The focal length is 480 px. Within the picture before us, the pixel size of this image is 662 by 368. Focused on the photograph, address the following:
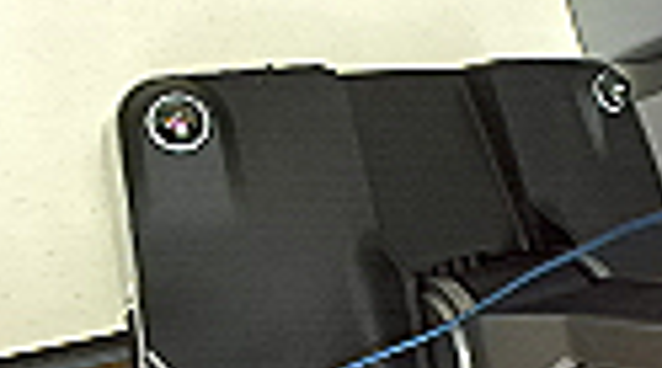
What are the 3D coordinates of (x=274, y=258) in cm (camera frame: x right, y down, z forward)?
(-5.0, 6.8, 44.6)

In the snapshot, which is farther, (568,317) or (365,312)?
(365,312)

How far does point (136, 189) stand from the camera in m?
0.437

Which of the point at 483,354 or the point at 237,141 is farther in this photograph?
the point at 237,141

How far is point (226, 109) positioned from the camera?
477 mm

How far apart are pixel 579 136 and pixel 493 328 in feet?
1.121

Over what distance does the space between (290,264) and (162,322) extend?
117 millimetres

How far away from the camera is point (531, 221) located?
53.2cm

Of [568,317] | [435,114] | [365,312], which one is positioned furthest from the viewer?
[435,114]

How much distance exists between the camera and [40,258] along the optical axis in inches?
25.75

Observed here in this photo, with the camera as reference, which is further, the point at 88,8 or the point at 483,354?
the point at 88,8

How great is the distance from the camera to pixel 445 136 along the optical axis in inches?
22.47

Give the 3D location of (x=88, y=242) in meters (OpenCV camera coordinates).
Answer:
(-0.319, 0.078, 0.669)

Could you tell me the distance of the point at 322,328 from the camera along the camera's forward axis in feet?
1.421

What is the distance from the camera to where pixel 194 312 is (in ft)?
1.394

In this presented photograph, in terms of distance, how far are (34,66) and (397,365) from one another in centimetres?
62.2

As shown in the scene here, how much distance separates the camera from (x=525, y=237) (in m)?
0.537

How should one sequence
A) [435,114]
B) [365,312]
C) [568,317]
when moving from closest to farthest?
1. [568,317]
2. [365,312]
3. [435,114]

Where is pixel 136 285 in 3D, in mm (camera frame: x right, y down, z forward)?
(-162, 86, 421)

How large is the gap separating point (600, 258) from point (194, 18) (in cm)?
65.7

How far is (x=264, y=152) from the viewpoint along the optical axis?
18.65 inches

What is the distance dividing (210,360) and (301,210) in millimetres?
152

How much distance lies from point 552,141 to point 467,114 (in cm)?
10.8
